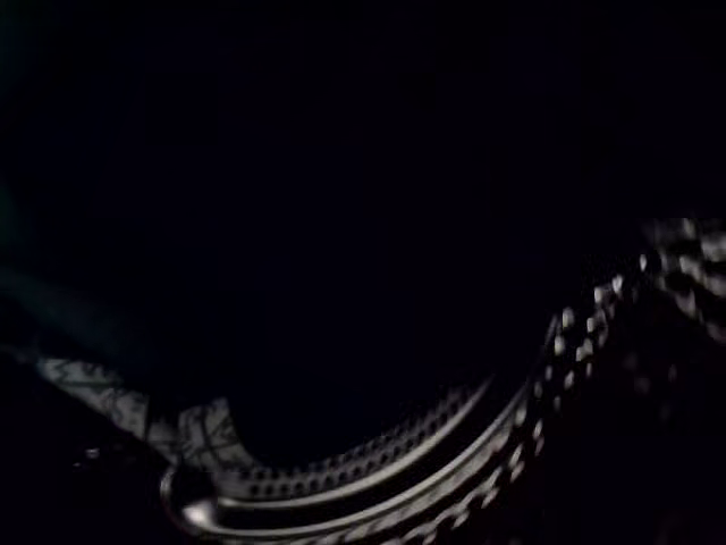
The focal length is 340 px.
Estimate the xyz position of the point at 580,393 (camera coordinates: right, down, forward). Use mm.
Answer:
(45, 24, 73)

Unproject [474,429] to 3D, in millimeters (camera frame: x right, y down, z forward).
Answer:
(26, 36, 85)

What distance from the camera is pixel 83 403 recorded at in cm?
7.4

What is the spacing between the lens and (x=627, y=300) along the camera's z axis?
0.073 meters

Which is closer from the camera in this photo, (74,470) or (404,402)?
(74,470)

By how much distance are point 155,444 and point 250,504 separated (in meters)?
0.027

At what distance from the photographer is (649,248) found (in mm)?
69

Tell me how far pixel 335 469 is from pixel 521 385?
0.166ft

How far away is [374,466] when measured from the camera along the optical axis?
86mm

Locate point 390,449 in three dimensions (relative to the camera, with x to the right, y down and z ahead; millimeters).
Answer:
(5, 43, 88)

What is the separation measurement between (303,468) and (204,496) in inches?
0.93

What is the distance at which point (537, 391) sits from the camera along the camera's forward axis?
0.080 metres

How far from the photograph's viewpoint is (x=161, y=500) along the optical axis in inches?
3.04

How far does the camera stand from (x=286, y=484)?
0.086 m

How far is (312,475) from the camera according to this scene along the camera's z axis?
86 millimetres

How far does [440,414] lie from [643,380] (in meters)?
0.045

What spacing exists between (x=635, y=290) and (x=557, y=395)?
0.028 metres

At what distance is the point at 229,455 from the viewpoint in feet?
0.284

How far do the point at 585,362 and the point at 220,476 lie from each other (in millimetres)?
90
